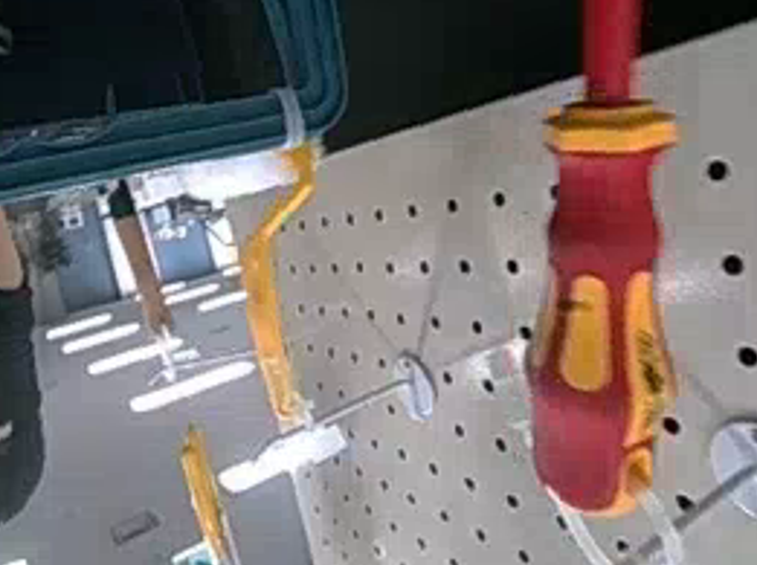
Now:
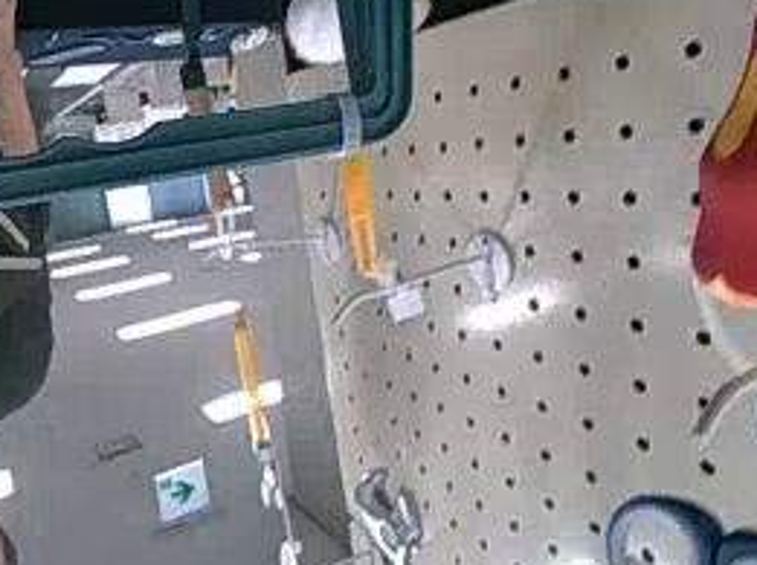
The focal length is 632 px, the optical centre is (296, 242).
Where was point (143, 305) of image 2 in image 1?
[155, 374]
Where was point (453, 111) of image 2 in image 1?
[364, 233]
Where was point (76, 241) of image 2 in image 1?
[88, 311]
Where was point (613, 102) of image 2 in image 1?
[497, 237]
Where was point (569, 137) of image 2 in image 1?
[465, 268]
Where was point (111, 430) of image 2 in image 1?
[127, 507]
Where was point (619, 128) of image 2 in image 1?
[506, 263]
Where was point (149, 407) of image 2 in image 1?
[164, 480]
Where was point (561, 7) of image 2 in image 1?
[440, 141]
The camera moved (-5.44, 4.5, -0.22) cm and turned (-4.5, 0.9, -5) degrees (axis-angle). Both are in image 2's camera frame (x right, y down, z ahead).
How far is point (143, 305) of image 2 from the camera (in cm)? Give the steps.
In image 1: (155, 374)
Lens distortion: small
Without the rotation = (155, 374) rotated by (4.5, -0.9, 5) degrees = (138, 310)
Parallax in x = 138 - 143 = -5 px, too small to triangulate
Depth ≈ 434.2 cm
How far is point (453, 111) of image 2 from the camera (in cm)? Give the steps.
In image 1: (364, 233)
Lens distortion: small
Without the rotation = (364, 233) rotated by (4.5, -0.9, 5) degrees = (357, 189)
Parallax in x = 357 - 453 = -96 px
Pixels from centre = 357 - 296 = 61 px
Depth = (focal length × move right - pixels from centre × move ahead) / parallax = (632 × (-5.44) - 61 × (-0.22)) / (-96) = (-3438.08 - (-13.42)) / (-96) = -3424.66 / (-96) = 35.7 cm
